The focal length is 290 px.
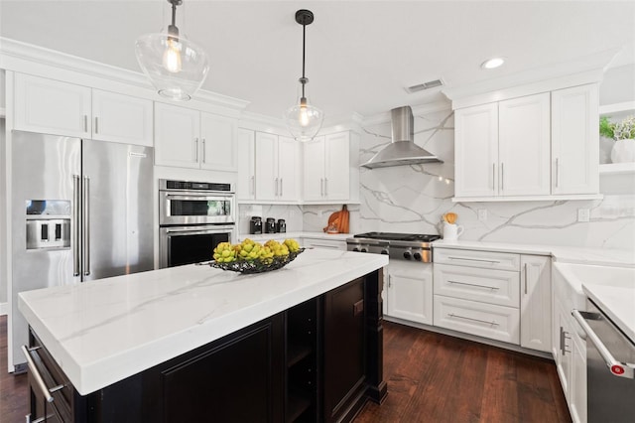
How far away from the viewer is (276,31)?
2105 mm

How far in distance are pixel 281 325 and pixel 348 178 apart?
294cm

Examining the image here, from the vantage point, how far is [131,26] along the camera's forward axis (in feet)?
6.70

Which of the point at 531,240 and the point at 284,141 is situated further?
the point at 284,141

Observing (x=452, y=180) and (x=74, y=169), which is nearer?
(x=74, y=169)

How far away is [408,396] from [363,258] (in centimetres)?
104

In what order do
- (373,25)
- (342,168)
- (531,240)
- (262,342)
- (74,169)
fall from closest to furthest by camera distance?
1. (262,342)
2. (373,25)
3. (74,169)
4. (531,240)
5. (342,168)

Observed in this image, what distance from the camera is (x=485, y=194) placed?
2965 mm

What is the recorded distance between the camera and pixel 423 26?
2035mm

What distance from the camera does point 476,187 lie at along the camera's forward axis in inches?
119

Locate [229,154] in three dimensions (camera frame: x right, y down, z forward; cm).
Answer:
(-103, -67, 347)

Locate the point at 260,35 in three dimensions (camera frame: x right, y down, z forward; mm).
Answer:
(-417, -1287, 2150)

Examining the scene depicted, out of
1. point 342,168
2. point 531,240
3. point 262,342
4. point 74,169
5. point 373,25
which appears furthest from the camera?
point 342,168

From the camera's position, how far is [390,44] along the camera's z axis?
2248 millimetres

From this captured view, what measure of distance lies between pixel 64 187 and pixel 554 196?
418 centimetres

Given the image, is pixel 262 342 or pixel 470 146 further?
pixel 470 146

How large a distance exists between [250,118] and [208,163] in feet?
3.29

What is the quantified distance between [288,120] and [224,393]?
1.62 meters

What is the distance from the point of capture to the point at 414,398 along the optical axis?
2037 mm

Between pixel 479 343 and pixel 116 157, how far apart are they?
3807 millimetres

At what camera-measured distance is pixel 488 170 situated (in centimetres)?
295

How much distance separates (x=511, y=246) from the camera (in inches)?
108

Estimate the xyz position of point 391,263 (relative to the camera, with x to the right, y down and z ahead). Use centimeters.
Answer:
(84, 59, 333)
